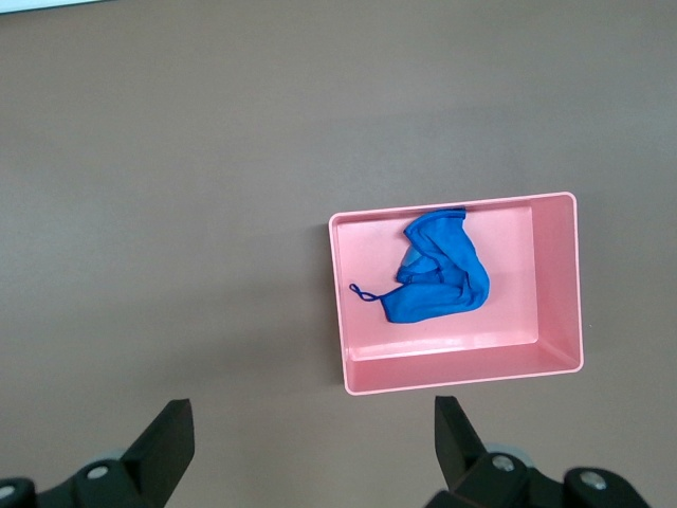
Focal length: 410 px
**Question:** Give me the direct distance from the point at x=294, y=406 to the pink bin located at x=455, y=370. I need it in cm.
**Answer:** 25.6 centimeters

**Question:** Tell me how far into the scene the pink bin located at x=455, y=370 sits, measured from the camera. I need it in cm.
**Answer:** 58.2 centimeters

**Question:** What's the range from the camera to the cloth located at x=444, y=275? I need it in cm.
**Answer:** 60.6 centimeters

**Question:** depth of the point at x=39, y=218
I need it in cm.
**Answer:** 61.3 centimeters

